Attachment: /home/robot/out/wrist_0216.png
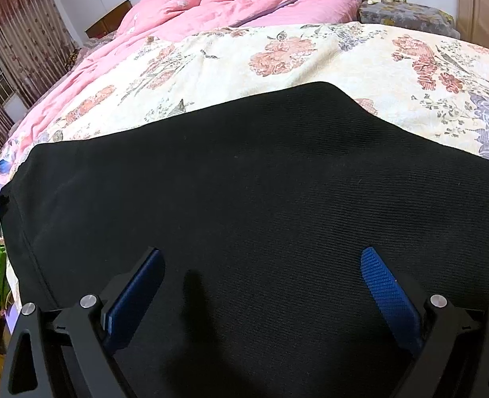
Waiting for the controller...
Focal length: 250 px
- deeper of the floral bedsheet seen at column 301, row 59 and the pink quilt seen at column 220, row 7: the pink quilt
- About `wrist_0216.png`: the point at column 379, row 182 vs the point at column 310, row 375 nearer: the point at column 310, row 375
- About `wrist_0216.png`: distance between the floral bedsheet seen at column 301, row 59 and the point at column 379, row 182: 208 mm
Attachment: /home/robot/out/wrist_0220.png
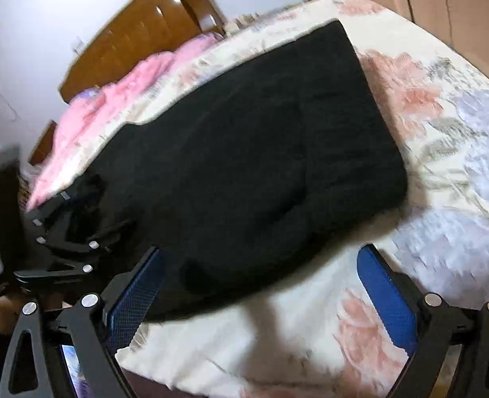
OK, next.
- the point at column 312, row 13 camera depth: 327 mm
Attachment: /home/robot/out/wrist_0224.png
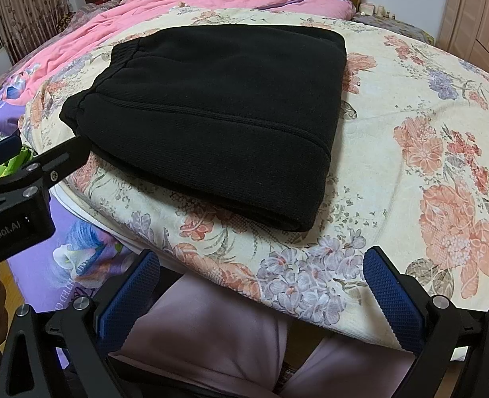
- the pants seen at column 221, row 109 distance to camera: 169 mm
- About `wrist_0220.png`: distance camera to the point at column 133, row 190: 254 mm
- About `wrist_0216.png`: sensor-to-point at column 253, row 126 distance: 176 mm
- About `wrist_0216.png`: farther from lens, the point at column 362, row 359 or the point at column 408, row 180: the point at column 408, row 180
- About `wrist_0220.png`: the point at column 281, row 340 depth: 111 mm
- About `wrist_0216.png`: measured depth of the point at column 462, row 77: 160 mm
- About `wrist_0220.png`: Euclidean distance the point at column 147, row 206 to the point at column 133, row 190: 52 mm
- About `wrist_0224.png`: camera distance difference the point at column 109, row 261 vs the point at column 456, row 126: 115 mm
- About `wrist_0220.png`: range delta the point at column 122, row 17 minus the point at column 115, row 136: 955 mm
